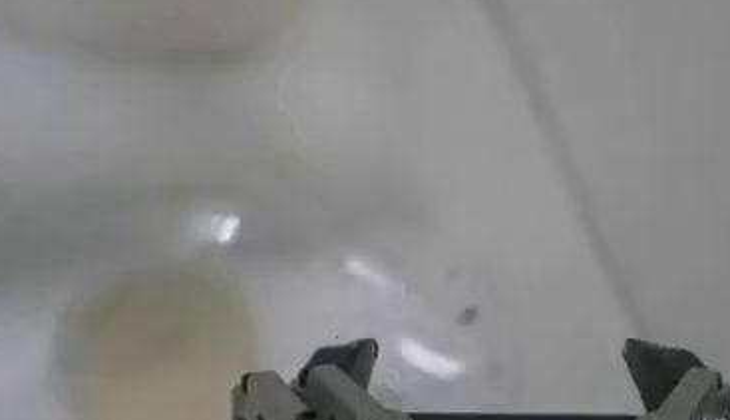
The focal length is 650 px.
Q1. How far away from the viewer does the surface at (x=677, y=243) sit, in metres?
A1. The camera is 0.451 metres from the surface at (x=677, y=243).

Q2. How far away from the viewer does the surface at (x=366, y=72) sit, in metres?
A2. The camera is 0.457 metres from the surface at (x=366, y=72).

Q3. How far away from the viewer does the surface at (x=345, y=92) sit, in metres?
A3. The camera is 0.439 metres from the surface at (x=345, y=92).

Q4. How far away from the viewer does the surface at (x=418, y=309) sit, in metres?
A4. The camera is 0.376 metres from the surface at (x=418, y=309).

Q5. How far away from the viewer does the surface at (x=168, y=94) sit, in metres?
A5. The camera is 0.384 metres from the surface at (x=168, y=94).

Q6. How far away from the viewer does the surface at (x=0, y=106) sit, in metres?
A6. The camera is 0.344 metres from the surface at (x=0, y=106).

